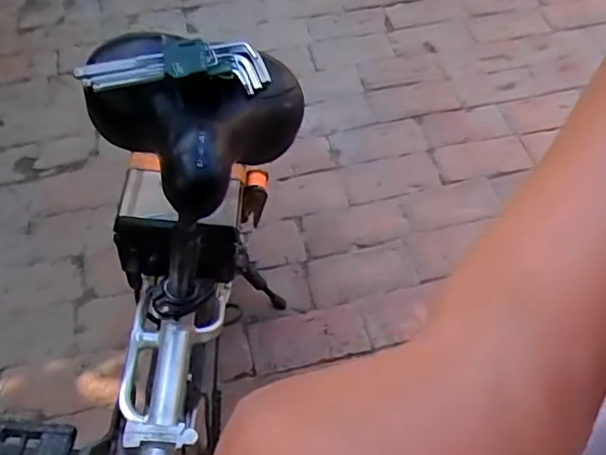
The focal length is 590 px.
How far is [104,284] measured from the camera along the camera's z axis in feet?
4.304

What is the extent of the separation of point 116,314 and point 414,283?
65.9cm

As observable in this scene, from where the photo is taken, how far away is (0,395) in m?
1.171

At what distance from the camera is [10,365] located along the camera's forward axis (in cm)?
122.3

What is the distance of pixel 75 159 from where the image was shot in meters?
1.515

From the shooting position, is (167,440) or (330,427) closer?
(330,427)

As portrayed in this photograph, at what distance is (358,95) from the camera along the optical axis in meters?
1.722

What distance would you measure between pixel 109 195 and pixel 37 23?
0.878 meters

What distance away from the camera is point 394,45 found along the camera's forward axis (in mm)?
1888

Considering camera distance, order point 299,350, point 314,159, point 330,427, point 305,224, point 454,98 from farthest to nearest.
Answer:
point 454,98 > point 314,159 > point 305,224 > point 299,350 > point 330,427

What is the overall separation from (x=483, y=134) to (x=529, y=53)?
0.413m

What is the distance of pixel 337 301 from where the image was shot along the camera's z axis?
1303 millimetres

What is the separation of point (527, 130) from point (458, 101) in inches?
8.26

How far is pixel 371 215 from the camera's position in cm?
145.9

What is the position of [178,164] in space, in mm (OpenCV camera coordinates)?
(-103, -52, 484)

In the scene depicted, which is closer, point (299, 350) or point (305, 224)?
point (299, 350)

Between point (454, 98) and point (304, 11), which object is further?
point (304, 11)

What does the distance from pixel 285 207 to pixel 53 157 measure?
63.6cm

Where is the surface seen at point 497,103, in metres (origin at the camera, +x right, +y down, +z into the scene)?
(0.563, -0.357, 1.695)

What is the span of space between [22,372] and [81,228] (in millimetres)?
367

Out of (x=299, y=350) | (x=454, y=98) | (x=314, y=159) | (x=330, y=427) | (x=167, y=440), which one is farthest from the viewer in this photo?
(x=454, y=98)

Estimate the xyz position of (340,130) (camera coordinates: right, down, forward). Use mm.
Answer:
(106, -271, 1637)

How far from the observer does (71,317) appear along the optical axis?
4.228 ft
